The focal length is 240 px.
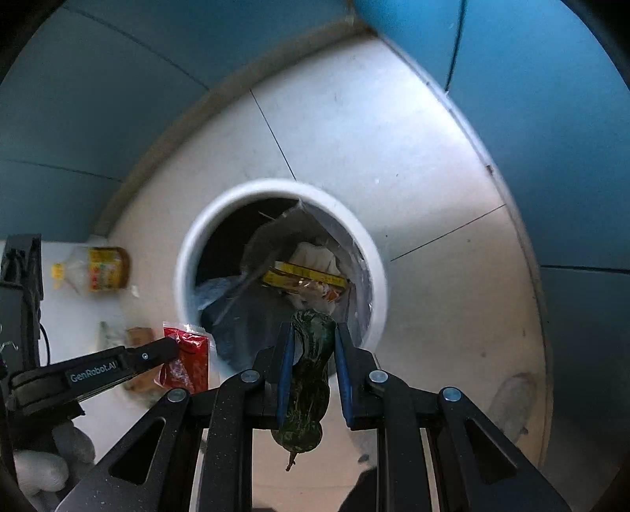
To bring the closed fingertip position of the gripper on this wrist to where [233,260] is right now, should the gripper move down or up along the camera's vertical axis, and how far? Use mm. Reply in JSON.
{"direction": "up", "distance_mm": 44}

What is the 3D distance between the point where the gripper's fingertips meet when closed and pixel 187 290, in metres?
0.21

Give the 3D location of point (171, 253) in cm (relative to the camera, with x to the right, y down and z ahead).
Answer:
(-42.0, -3.8, 64.4)

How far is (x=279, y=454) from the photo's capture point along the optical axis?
56.3 cm

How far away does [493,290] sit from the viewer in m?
0.39

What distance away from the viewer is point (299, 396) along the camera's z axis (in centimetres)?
10.3

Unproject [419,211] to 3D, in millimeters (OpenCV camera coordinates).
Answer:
(207, -106, 436)

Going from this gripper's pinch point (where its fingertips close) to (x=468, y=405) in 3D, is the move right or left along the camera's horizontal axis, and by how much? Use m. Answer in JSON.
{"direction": "right", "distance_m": 0.046}

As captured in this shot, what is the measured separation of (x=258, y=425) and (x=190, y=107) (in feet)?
2.32

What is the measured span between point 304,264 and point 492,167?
1.302ft

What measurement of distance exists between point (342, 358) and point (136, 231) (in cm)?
90.3

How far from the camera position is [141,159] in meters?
0.56

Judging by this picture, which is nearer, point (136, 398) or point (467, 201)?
point (467, 201)

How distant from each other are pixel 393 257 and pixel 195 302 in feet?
1.17

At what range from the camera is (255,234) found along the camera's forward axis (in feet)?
1.08

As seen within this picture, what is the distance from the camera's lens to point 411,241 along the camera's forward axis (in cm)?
44.6

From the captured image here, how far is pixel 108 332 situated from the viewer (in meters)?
0.50

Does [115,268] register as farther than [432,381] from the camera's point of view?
Yes

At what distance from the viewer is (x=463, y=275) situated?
415mm

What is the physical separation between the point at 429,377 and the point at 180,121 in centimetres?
88.5

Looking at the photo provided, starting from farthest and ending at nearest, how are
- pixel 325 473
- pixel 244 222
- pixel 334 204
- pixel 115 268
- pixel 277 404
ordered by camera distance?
pixel 115 268 → pixel 325 473 → pixel 244 222 → pixel 334 204 → pixel 277 404

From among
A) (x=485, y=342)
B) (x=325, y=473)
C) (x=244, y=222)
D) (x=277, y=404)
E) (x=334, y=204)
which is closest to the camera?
(x=277, y=404)

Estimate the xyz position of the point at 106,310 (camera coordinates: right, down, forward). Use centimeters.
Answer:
(-81.6, 17.7, 70.2)

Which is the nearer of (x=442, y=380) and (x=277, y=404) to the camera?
(x=277, y=404)

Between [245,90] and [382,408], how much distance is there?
74.4 cm

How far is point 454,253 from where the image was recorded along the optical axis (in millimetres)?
419

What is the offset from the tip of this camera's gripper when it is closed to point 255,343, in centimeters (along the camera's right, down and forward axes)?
(-7.9, 6.8, 18.7)
